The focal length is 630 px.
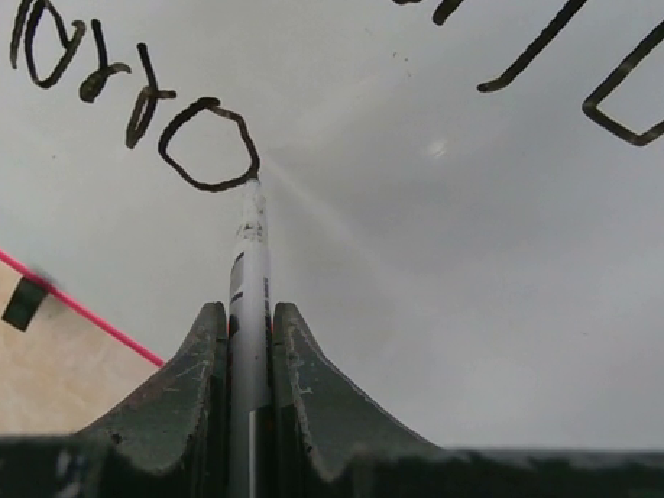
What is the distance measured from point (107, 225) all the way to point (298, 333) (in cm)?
15.7

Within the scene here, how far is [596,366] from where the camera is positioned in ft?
0.69

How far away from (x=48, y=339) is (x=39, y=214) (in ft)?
0.30

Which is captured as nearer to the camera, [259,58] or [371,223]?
[259,58]

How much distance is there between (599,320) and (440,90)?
8.8cm

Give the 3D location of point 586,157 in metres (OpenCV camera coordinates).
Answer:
(0.064, -0.024, 0.164)

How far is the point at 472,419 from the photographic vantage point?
248mm

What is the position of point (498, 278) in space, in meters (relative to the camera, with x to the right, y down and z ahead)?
(0.051, 0.009, 0.199)

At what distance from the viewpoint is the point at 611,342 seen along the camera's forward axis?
0.20 m

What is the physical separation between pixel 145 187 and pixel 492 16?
5.26 inches

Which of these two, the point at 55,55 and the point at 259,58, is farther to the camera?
the point at 55,55

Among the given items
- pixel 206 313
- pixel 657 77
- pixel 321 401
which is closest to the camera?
pixel 321 401

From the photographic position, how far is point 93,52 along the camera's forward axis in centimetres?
19.2

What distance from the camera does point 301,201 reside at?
20.4cm

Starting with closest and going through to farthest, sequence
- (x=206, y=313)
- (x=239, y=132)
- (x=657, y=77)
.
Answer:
(x=206, y=313) < (x=657, y=77) < (x=239, y=132)

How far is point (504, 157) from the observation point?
0.563ft

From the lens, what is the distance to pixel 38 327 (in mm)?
313

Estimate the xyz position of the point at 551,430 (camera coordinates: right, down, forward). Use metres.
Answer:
(0.079, 0.066, 0.237)

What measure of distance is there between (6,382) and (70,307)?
66 millimetres

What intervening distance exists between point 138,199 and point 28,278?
9.5cm

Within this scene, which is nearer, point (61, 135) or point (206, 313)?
point (206, 313)

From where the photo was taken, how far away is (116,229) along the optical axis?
0.799 feet

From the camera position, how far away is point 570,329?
0.665ft
